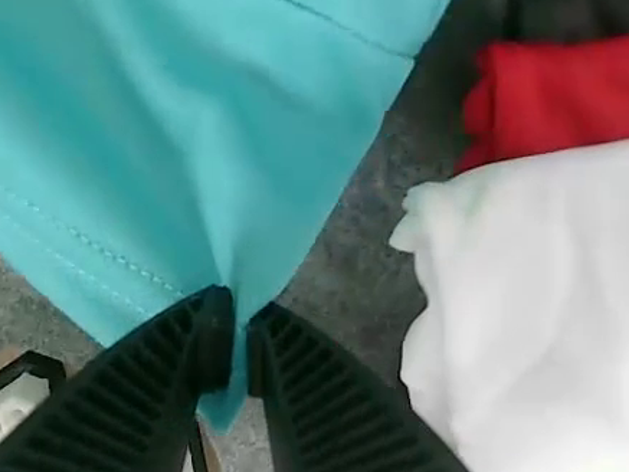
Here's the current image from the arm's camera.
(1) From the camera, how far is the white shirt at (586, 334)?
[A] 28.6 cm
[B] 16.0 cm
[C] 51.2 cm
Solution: B
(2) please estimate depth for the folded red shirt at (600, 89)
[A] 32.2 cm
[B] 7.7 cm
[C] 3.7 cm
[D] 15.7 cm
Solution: D
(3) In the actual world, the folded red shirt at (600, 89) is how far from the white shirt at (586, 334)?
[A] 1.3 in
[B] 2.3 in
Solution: B
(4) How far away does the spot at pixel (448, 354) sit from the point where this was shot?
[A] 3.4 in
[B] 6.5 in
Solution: B
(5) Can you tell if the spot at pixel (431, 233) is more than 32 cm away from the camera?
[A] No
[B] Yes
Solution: A
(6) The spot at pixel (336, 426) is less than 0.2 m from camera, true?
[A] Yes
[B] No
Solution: A
